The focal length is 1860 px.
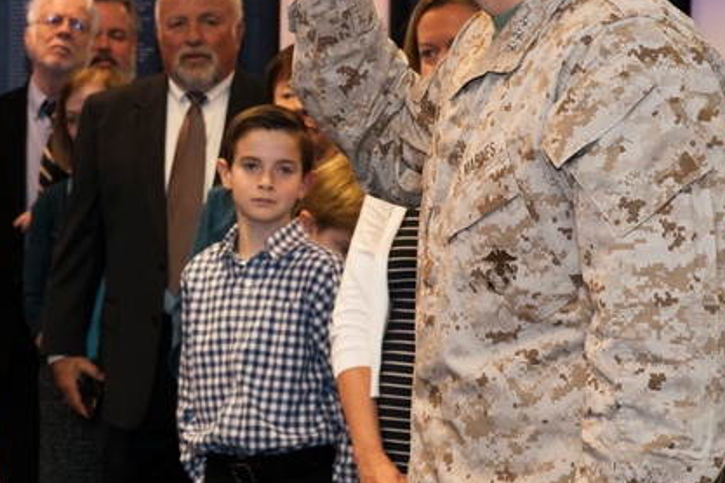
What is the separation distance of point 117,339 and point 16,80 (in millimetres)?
2621

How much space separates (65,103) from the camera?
17.5ft

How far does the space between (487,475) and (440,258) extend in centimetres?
24

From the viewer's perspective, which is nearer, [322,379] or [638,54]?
[638,54]

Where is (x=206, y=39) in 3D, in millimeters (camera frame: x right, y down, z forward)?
(-390, -505, 4647)

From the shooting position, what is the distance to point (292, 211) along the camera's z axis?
3800 millimetres

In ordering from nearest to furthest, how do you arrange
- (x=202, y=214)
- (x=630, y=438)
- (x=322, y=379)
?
(x=630, y=438), (x=322, y=379), (x=202, y=214)

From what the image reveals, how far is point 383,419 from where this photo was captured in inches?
133

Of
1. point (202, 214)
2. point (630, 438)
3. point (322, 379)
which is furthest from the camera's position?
point (202, 214)

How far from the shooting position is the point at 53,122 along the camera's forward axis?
17.8ft

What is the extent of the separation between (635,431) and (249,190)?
192 centimetres

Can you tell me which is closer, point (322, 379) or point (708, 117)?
point (708, 117)

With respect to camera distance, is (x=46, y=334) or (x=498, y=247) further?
(x=46, y=334)

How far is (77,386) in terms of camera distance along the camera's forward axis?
473 centimetres

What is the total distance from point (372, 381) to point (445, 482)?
1.33m

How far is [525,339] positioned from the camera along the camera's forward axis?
198 centimetres

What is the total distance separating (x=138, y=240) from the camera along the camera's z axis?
4641 mm

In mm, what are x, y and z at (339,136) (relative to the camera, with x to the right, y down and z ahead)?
(-29, -133, 2379)

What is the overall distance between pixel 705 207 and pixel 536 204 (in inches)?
6.7

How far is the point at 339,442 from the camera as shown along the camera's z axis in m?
3.51

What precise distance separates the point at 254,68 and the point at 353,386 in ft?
12.7

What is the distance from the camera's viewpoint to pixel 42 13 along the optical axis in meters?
5.57

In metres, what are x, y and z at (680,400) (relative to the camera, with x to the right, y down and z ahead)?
(0.31, 0.16, 1.87)
